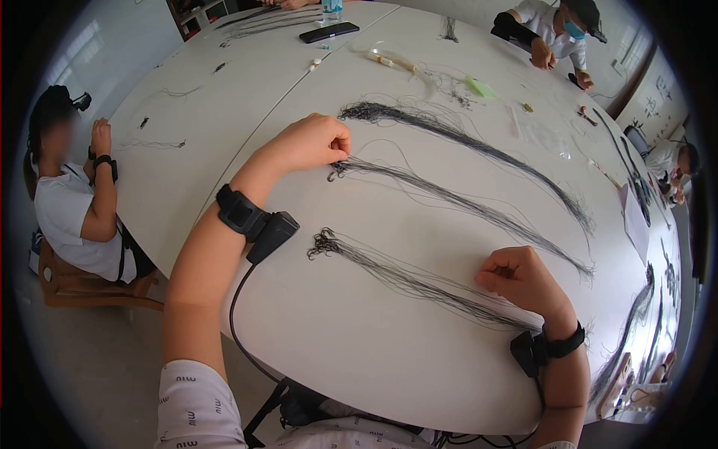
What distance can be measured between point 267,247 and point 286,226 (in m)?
0.033

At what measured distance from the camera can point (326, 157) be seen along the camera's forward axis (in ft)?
0.873

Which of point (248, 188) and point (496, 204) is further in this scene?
point (496, 204)

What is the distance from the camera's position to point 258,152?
218 mm

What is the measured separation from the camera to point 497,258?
229 mm

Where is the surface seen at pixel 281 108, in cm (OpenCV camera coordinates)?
(-14.3, -21.7, 36.6)

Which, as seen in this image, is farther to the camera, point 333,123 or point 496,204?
point 496,204

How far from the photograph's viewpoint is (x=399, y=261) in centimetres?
27.1

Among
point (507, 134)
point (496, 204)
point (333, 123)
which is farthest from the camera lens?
point (507, 134)

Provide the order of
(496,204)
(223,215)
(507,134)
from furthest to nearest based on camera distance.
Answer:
(507,134)
(496,204)
(223,215)

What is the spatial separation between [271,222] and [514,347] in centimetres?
33.3

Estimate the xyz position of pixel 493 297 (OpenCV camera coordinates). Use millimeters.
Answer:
(176, 94, 249)

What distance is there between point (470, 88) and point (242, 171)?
1.496ft

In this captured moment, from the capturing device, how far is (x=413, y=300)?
254 millimetres

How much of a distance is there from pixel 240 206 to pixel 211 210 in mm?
40

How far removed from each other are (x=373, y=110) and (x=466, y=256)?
272 mm

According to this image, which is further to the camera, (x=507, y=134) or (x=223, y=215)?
(x=507, y=134)

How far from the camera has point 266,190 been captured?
0.739 ft

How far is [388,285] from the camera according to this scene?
0.854 feet

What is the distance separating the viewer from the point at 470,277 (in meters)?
0.260

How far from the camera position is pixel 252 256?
243 mm

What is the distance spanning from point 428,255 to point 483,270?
0.240 ft

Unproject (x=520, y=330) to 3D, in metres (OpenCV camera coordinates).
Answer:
(0.219, 0.143, 0.228)
